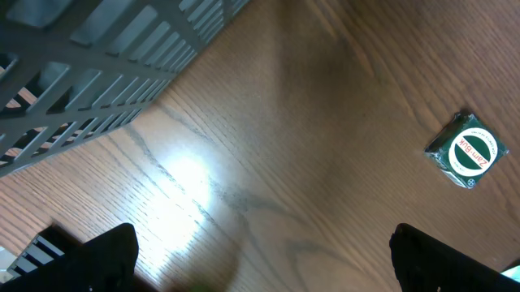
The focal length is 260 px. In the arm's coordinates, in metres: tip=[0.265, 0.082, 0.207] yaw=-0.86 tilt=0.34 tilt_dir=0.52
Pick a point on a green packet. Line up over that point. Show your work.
Green packet: at (465, 150)
Going straight down, the gripper lands at: (248, 153)
Gap right in the image ≈ 0.248 m
Gap up in the image ≈ 0.008 m
Image right, in the arm's axes = (cos(yaw), sin(yaw)) = (cos(-0.86), sin(-0.86)) = (0.652, -0.758)
Image up, in the arm's axes = (-sin(yaw), cos(yaw)) = (0.758, 0.652)
Move = gap right × image right + gap up × image up = 0.248 × (0.652, -0.758) + 0.008 × (0.758, 0.652) = (0.168, -0.183) m
New position = tip + move = (0.265, 0.082) + (0.168, -0.183) = (0.433, -0.101) m
Length of the move = √(0.168² + (-0.183)²) = 0.248 m
Lined up already (within 0.02 m)? 0.248 ≥ 0.02, so no
